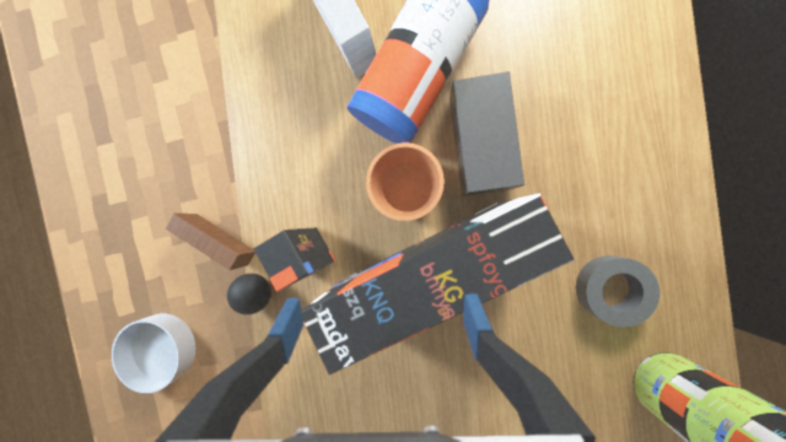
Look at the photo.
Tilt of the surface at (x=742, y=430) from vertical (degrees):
0 deg
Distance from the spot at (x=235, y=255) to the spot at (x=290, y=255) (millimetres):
81 millimeters
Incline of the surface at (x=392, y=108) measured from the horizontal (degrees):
19 deg
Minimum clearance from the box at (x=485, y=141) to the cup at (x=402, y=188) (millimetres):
19 millimeters
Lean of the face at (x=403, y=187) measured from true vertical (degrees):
90 deg
